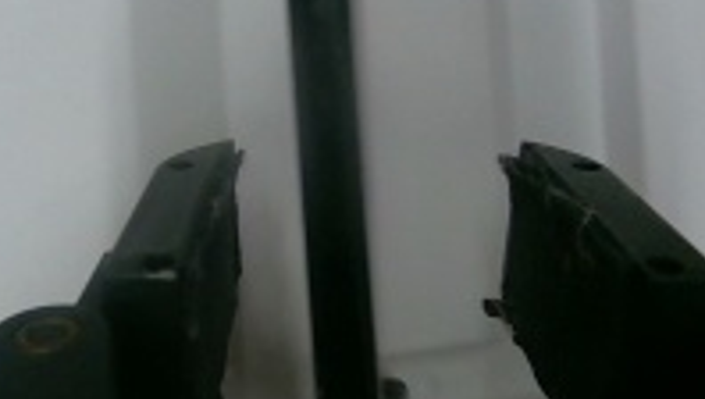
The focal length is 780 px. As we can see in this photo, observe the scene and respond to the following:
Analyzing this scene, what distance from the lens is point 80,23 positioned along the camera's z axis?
134mm

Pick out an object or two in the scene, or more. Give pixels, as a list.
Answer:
- black carrying handle [329, 158]
- shallow recessed panel [468, 105]

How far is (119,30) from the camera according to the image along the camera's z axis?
13.6 cm

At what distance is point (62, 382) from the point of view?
6.2cm

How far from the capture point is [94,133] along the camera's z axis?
0.122m

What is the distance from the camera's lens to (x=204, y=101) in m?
0.129
